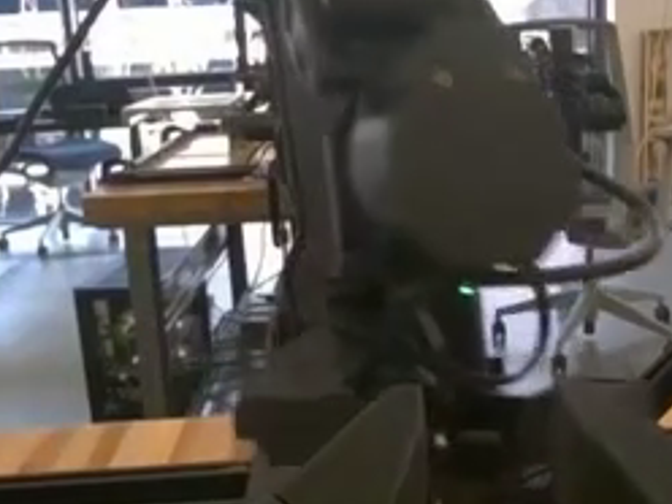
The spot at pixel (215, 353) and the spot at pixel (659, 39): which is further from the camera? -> spot at pixel (659, 39)
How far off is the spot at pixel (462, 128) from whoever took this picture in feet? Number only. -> 0.9
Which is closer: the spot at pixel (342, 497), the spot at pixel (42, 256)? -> spot at pixel (342, 497)
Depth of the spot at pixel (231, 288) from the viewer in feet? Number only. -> 9.6
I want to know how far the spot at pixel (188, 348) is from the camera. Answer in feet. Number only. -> 7.6
